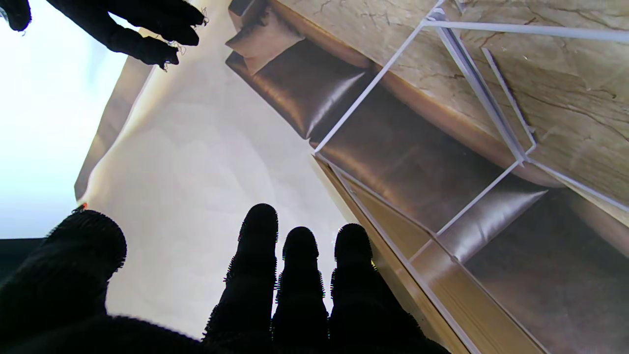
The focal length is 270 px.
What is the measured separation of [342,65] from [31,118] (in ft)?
4.036

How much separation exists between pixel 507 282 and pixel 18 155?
166.6 cm

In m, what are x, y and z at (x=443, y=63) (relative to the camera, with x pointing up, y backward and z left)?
(0.155, -0.338, -0.173)

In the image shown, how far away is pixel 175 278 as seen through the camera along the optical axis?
27.99 inches

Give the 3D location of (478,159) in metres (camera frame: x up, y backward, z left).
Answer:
(0.045, -0.447, -0.285)

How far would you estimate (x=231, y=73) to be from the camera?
0.747 meters

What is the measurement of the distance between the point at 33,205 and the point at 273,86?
1.355 m

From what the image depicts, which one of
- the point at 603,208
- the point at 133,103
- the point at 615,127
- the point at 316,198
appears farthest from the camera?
the point at 133,103

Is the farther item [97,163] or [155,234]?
[97,163]

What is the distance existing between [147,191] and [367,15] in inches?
31.11

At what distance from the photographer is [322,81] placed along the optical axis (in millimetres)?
610

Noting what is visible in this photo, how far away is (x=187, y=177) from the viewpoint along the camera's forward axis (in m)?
0.759

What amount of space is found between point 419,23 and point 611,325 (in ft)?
1.521

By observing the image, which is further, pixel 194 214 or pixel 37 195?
pixel 37 195

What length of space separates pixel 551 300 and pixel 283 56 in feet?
2.319

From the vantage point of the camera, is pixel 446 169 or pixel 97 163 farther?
pixel 97 163

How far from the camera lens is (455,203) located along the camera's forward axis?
0.450 metres

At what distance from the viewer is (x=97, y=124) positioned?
3.482 ft

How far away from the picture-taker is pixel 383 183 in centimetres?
50.8

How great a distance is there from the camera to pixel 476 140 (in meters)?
0.451

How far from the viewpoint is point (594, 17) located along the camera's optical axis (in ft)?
0.431

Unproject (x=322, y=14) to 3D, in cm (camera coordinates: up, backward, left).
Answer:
(34.2, -53.4, -2.9)

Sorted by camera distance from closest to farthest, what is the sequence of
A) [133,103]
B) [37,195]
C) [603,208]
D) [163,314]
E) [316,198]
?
1. [603,208]
2. [316,198]
3. [163,314]
4. [133,103]
5. [37,195]
